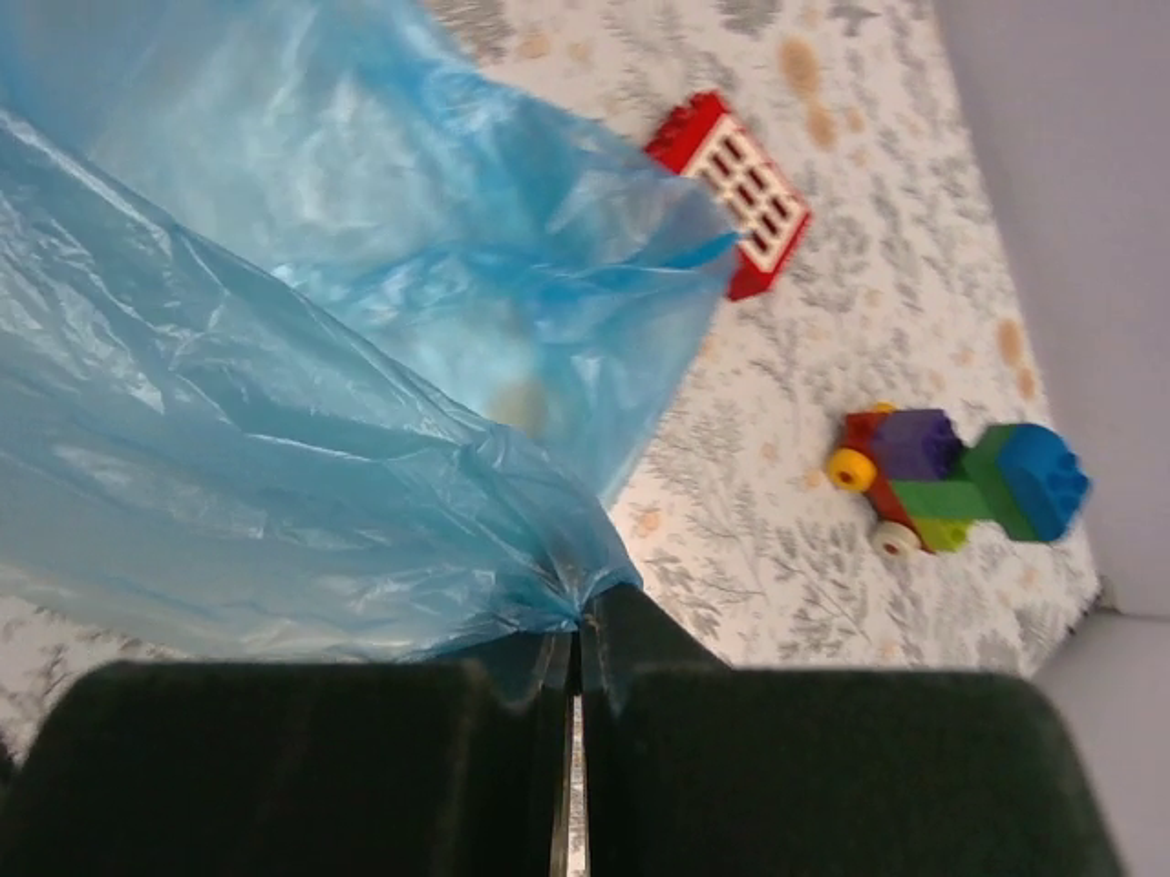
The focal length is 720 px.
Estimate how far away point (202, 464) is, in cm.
24.2
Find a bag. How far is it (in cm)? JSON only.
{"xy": [498, 242], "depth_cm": 33.8}
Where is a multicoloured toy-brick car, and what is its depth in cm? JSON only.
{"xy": [927, 485], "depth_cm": 43.0}
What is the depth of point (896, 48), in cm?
53.0
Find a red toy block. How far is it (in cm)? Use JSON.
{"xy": [704, 145], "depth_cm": 38.1}
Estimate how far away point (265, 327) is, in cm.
26.7
